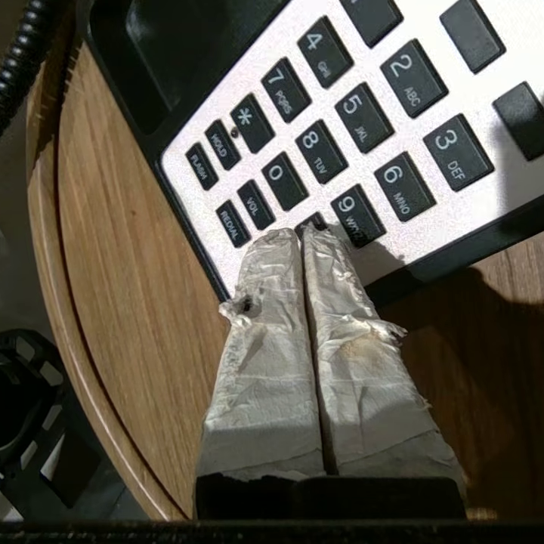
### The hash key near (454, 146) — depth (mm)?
107 millimeters

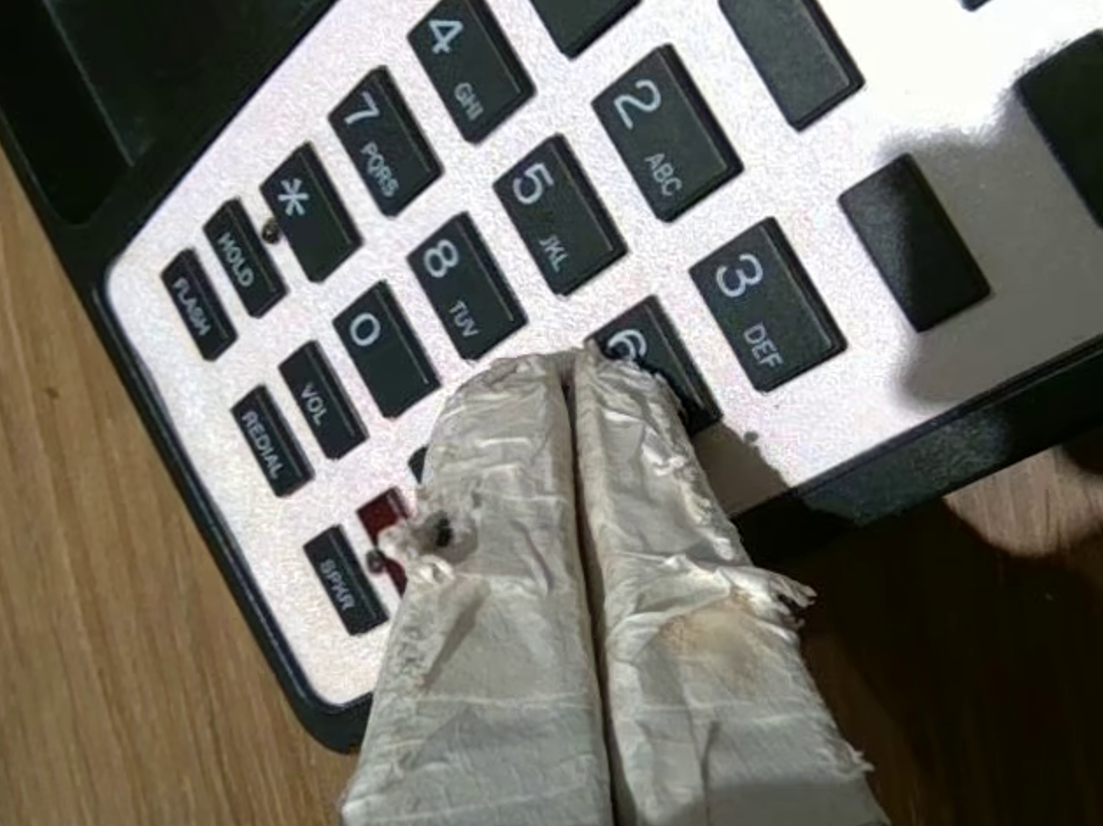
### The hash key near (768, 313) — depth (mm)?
109 millimeters

